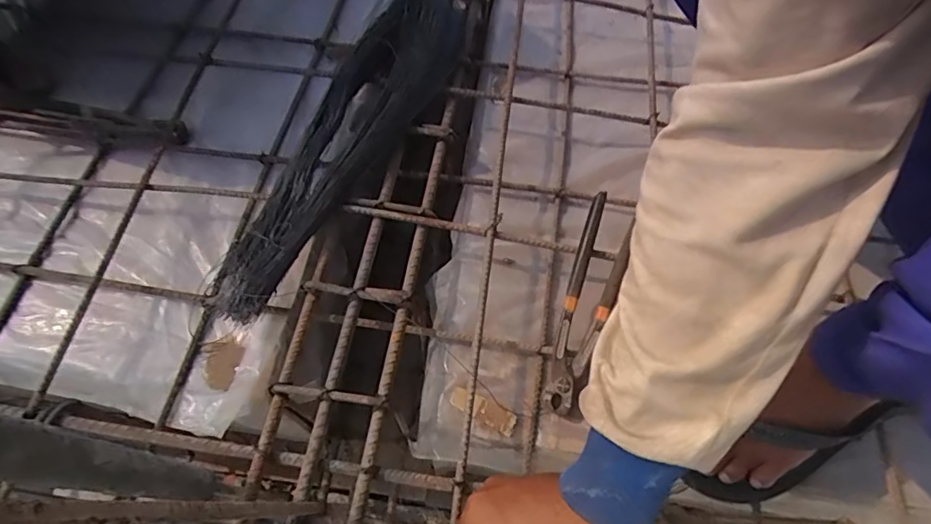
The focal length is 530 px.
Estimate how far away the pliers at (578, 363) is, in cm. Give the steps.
Edges: (606, 200), (544, 402)
Real size across the line of sight ~ 21.0 cm
Apparent size = sqrt((606 - 544)**2 + (402 - 200)**2) = 211 px
Distance = focal length * real size / apparent size = 530 * 21.0 / 211 = 52.7 cm
